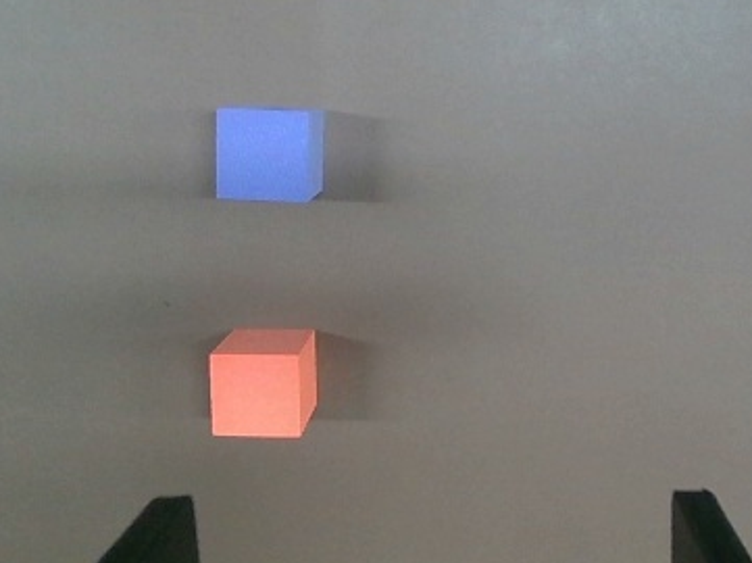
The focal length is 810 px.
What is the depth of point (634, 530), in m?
0.641
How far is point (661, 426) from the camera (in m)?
0.626
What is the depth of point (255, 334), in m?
0.598
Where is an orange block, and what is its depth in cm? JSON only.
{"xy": [263, 368], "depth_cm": 55.2}
